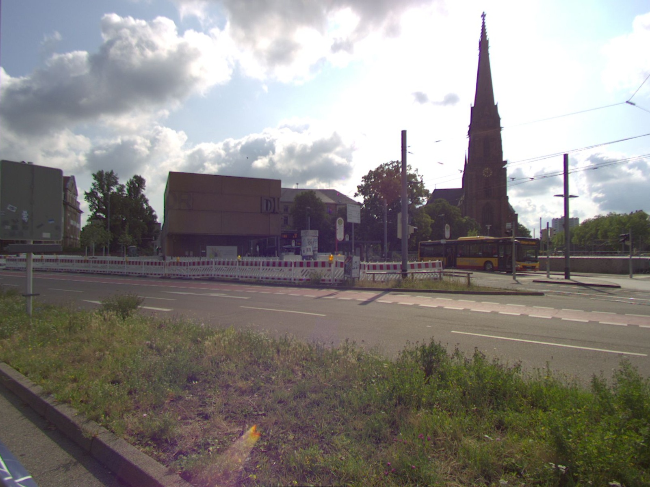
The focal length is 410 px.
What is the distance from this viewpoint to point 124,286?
63.3 ft

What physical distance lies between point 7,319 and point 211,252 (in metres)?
25.2

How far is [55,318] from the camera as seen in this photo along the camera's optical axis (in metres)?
8.11

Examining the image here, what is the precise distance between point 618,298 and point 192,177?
27799 millimetres

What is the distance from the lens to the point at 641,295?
15.9 metres

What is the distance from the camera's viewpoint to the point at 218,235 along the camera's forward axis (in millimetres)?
32379

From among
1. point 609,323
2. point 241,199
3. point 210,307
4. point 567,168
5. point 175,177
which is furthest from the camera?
point 241,199

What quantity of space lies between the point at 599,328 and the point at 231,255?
28.4 metres

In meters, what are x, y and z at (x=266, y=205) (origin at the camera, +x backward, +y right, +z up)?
(-34.31, -5.00, 3.13)

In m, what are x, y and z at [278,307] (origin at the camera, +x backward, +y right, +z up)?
(-11.25, -1.32, -1.74)

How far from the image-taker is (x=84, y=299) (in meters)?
14.0

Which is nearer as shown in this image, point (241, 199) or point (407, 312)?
point (407, 312)

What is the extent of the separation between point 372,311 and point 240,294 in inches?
243

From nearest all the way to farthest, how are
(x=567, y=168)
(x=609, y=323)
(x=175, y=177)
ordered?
(x=609, y=323) → (x=567, y=168) → (x=175, y=177)

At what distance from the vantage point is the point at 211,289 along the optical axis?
1694cm

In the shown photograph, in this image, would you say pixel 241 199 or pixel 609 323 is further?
pixel 241 199

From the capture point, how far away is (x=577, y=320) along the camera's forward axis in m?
9.46

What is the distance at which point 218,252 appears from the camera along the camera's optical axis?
1303 inches

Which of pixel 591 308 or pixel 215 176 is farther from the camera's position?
pixel 215 176

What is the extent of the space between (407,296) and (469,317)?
4.27 meters

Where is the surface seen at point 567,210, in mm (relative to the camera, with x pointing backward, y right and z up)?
(-23968, 14008, 1874)

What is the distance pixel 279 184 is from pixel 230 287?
1772 centimetres

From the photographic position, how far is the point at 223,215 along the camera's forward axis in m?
32.5
